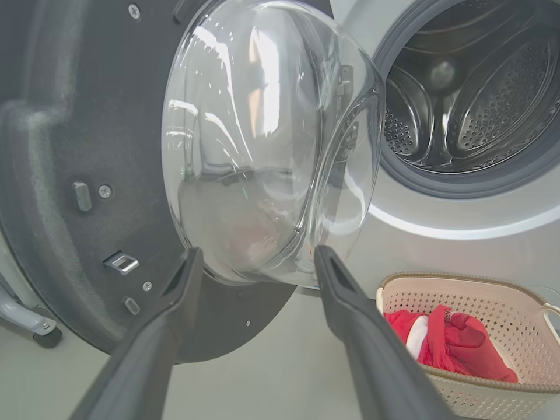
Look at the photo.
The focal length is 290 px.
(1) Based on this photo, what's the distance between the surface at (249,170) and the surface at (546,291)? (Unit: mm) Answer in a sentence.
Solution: It comes to 614 mm.
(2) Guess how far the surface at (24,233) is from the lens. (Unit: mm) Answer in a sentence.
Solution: That's 124 mm.
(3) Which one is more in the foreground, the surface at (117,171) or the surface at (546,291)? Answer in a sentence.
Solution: The surface at (117,171) sits closer.
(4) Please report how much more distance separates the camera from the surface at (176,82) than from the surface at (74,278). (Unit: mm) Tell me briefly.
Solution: Roughly 27 mm farther from the camera.
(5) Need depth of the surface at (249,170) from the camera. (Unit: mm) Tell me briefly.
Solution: 195 mm or so.
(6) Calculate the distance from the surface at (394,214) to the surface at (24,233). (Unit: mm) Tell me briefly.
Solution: roughly 545 mm
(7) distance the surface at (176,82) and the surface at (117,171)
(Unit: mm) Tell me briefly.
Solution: 66 mm or so.
